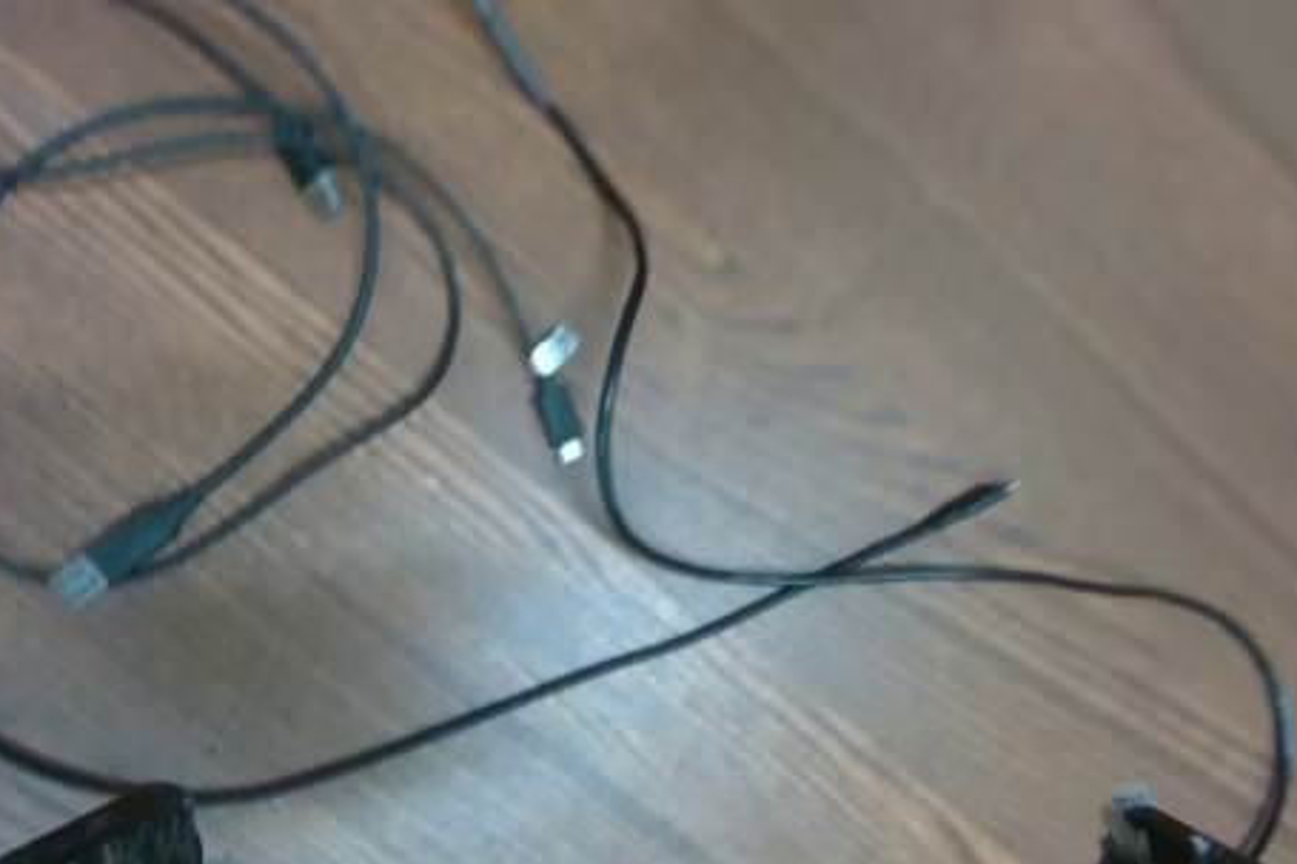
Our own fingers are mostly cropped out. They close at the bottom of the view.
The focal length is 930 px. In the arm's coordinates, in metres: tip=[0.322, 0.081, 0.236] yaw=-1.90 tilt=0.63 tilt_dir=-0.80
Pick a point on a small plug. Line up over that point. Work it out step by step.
Small plug: pixel (138, 537)
Where the gripper would land: (432, 672)
Offset right in the picture ≈ -0.093 m
Offset up in the picture ≈ 0.043 m
Picture right, in the arm's axes = (cos(yaw), sin(yaw)) = (cos(-1.90), sin(-1.90)) = (-0.323, -0.946)
Picture up, in the arm's axes = (-sin(yaw), cos(yaw)) = (0.946, -0.323)
Move = offset right · picture right + offset up · picture up = -0.093 · (-0.323, -0.946) + 0.043 · (0.946, -0.323) = (0.071, 0.074) m
New position = tip + move = (0.322, 0.081) + (0.071, 0.074) = (0.393, 0.155) m
Distance to move = √(0.071² + 0.074²) = 0.103 m
Lined up already (within 0.02 m)? 0.103 ≥ 0.02, so no
